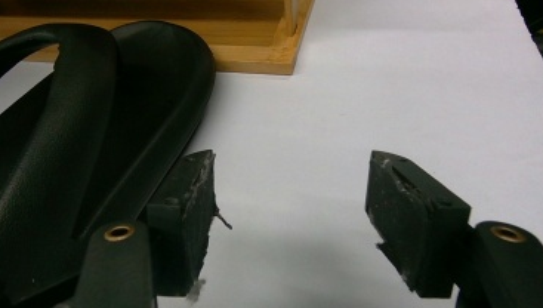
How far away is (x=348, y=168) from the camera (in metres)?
0.167

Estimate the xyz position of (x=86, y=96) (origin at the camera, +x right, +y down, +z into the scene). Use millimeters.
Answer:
(-79, -24, 135)

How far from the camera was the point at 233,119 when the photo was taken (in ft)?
0.651

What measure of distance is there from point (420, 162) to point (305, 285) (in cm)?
8.6

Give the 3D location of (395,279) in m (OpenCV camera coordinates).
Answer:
(0.049, 0.050, 0.129)

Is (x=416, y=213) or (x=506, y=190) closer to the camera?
(x=416, y=213)

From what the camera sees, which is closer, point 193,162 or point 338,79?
point 193,162

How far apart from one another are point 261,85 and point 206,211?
142 mm

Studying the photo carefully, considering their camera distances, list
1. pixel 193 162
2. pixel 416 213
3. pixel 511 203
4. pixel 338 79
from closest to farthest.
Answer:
1. pixel 416 213
2. pixel 193 162
3. pixel 511 203
4. pixel 338 79

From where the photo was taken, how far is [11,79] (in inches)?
9.98

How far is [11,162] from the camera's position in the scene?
156 millimetres

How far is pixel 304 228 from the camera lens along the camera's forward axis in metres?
0.147

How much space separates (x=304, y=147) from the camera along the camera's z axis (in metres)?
0.178

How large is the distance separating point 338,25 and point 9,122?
0.763 ft

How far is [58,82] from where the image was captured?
13.4 cm

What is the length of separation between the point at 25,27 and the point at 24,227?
11.47 inches

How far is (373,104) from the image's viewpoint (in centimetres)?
19.5

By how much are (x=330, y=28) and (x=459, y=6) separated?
105 mm

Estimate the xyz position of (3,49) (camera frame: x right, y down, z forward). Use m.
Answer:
(-0.131, -0.051, 0.152)

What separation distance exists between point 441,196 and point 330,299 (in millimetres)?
73

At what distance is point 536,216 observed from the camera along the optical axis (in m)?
0.140

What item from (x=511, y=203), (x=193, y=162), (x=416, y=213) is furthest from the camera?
(x=511, y=203)

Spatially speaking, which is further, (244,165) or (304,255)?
(244,165)
